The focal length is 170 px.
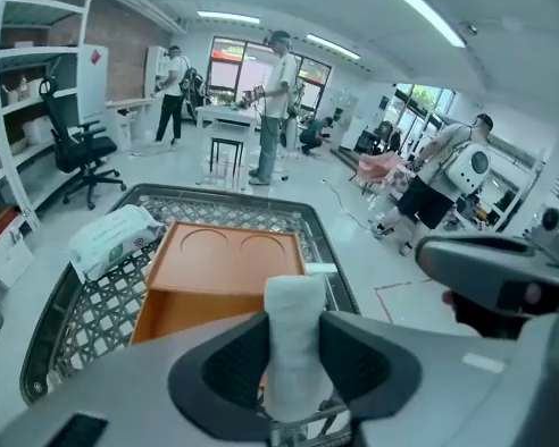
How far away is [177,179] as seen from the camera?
1.77 meters

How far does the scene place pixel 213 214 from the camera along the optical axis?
1.522 ft

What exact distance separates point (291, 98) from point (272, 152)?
0.62 m

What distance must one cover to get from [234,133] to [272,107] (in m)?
0.46

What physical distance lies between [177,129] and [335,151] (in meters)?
4.20

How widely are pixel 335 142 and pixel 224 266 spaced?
18.481ft

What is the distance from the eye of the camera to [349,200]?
2422 millimetres

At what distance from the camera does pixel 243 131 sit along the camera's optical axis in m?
1.76

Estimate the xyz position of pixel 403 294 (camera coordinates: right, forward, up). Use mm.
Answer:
(1098, 1238, -631)

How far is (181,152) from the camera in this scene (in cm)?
237.3

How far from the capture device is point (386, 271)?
1423 mm

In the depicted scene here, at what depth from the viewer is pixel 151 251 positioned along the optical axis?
1.065 feet

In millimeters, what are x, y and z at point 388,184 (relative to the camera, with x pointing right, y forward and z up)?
(1229, 1721, 455)

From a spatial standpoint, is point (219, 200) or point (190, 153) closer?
point (219, 200)

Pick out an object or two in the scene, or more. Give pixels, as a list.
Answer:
- white wrapped cylinder [295,335]

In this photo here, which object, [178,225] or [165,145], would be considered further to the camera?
[165,145]

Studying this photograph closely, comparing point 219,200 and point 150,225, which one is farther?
point 219,200

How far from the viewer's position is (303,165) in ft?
10.28
